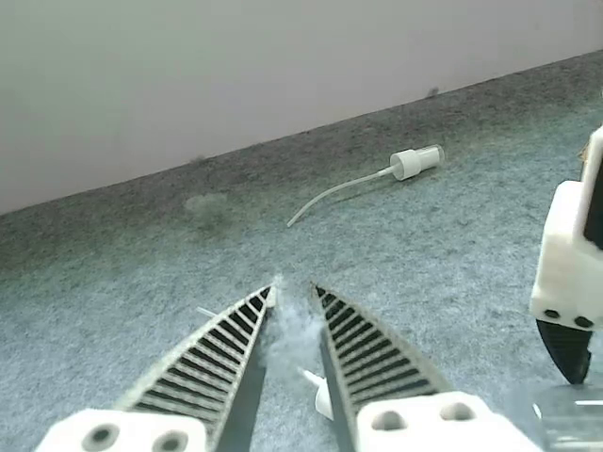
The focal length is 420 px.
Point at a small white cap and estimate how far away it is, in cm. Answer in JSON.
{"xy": [409, 162], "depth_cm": 34.8}
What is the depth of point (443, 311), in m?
0.249
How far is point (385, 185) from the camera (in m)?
0.359
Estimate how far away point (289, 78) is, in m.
0.434
